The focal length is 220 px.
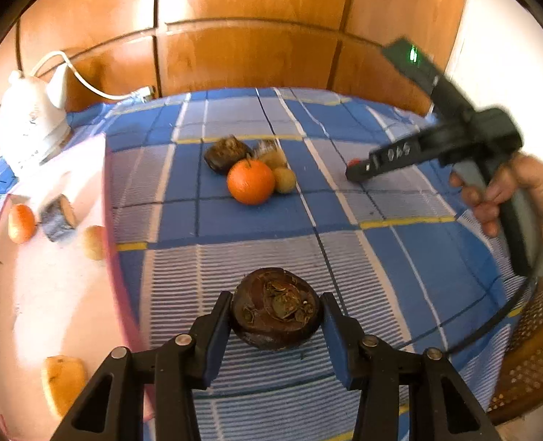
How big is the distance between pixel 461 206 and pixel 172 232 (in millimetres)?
365

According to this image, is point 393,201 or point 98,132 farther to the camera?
point 98,132

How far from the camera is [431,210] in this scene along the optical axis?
22.4 centimetres

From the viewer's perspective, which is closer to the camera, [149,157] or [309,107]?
[149,157]

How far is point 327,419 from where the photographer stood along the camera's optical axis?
0.287 feet

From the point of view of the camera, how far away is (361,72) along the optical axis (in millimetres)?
437

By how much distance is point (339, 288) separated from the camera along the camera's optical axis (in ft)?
0.485

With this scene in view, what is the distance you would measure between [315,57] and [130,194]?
0.468 metres

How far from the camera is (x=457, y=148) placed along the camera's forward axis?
0.102 m

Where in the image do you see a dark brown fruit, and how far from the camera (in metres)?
[275,308], 0.094 metres

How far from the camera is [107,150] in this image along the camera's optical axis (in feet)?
0.690

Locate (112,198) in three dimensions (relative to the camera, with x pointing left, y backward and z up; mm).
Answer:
(158, -182, 25)

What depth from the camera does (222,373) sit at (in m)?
0.102

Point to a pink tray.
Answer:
(51, 294)

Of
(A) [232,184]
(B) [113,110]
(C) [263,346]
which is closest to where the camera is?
(C) [263,346]

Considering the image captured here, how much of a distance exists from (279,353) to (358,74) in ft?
1.947

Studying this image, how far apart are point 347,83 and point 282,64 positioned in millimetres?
175

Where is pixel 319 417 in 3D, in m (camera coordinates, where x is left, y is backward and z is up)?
(-0.027, -0.088, -0.111)

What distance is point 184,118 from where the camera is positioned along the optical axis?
0.300 metres
